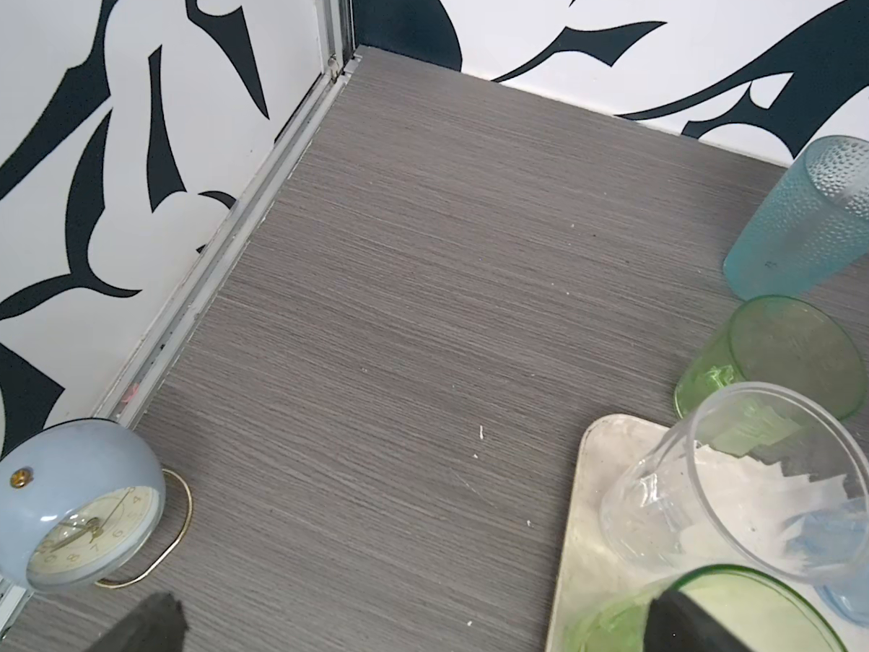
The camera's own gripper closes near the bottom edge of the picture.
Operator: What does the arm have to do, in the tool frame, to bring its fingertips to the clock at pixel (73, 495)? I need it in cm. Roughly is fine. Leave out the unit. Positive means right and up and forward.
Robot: [-17, -9, 13]
